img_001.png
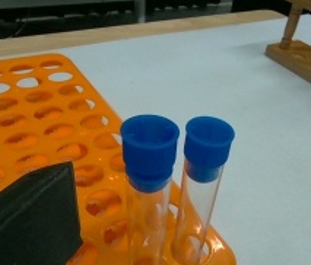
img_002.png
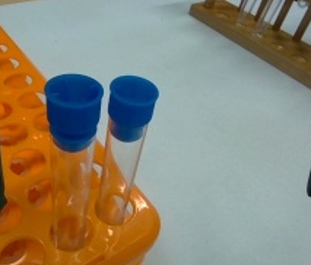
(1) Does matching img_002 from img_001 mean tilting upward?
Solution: no
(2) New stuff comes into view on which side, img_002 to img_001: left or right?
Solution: left
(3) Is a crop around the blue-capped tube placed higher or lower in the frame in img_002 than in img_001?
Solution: higher
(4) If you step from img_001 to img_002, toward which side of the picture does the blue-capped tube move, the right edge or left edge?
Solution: left edge
